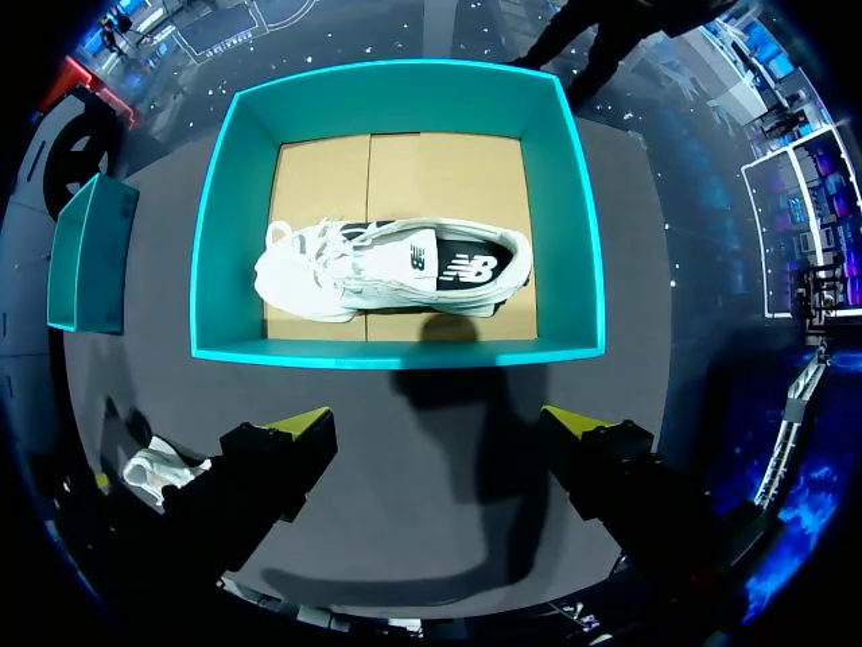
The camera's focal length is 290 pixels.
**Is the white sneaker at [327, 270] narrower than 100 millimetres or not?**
yes

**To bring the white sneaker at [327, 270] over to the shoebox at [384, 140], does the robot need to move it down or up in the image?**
up

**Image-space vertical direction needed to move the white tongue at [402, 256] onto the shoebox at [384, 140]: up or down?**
up

